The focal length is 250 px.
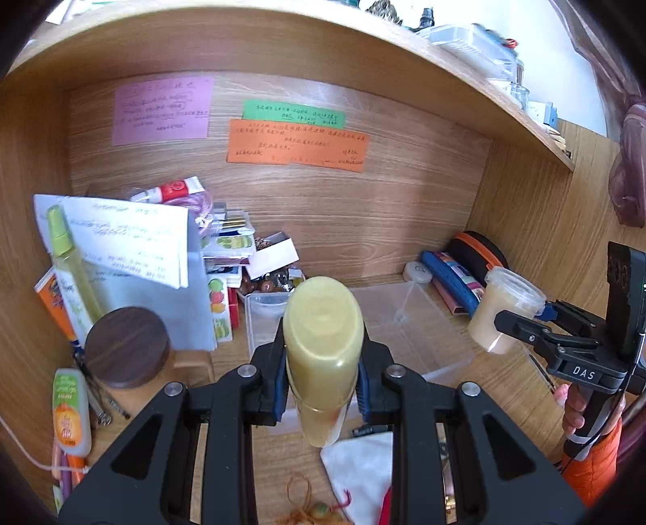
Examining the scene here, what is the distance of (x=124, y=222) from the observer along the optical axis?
15.3 cm

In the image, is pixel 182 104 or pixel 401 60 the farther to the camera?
pixel 182 104

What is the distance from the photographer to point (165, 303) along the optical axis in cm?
24.4

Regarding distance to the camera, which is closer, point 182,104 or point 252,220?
point 182,104

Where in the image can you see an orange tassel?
(307, 509)

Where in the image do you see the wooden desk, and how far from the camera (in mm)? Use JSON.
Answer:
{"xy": [497, 388], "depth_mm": 288}

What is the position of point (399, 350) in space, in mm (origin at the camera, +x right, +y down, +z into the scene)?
(116, 134, 345)

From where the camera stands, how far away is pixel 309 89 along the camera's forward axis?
28.2 centimetres

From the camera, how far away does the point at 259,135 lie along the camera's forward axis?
30.1cm

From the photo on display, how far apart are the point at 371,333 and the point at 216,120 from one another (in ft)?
1.25

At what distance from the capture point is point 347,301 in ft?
0.25

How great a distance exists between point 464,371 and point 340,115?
17.12 inches

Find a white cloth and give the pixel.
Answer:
(363, 477)

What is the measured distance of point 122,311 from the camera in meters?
0.18

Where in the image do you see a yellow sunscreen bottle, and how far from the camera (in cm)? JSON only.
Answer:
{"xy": [323, 347], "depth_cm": 6.5}

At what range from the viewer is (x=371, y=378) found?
75mm

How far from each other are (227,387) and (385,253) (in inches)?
18.21

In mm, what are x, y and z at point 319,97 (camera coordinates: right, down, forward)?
(-5, -229, 292)

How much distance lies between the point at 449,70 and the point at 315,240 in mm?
330

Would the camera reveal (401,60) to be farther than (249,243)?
No

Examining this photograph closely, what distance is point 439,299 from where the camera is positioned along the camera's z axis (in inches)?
18.84
